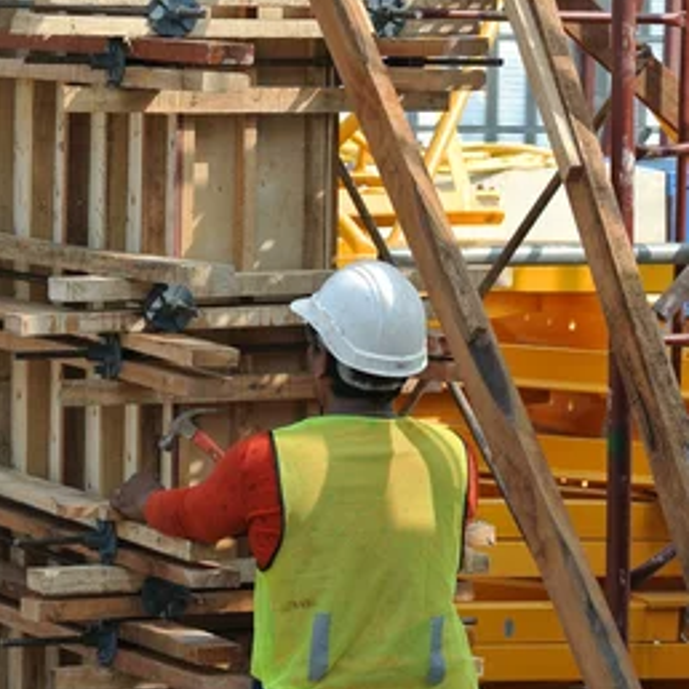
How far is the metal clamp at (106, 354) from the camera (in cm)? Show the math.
Opposite edges: (107, 333), (108, 380)
Actual span: about 13.2 cm
Span in the image = sqrt((108 - 107)^2 + (380 - 333)^2) = 47 px
Focal length: about 3200 px
Distance from the camera = focal length * actual span / span in the image = 3200 * 13.2 / 47 = 898.7 cm
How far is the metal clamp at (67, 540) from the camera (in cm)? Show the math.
Opposite edges: (16, 540), (116, 552)
Actual span: about 28.9 cm
Span in the image = sqrt((116 - 16)^2 + (552 - 540)^2) = 101 px
Distance from the camera = focal length * actual span / span in the image = 3200 * 28.9 / 101 = 915.6 cm
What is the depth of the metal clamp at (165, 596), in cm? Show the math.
Opposite edges: (141, 597), (189, 597)
Actual span: about 13.6 cm
Span in the image = 189 - 141 = 48 px
Distance from the camera = focal length * actual span / span in the image = 3200 * 13.6 / 48 = 906.7 cm
